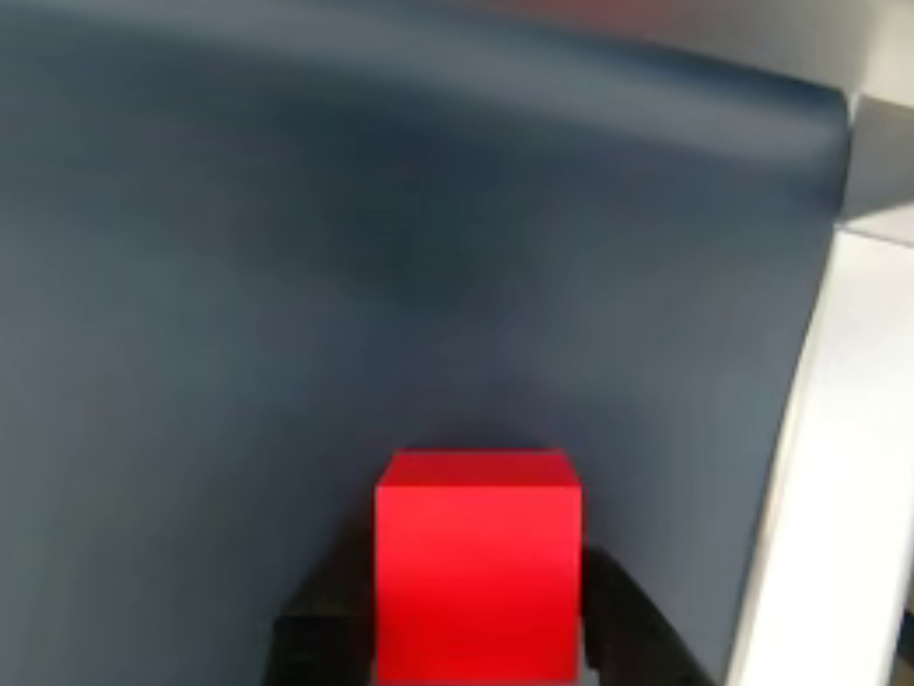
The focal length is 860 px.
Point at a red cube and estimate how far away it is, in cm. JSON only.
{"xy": [481, 530], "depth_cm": 13.9}
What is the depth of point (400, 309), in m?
0.189
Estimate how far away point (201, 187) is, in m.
0.187
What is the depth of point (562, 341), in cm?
19.1
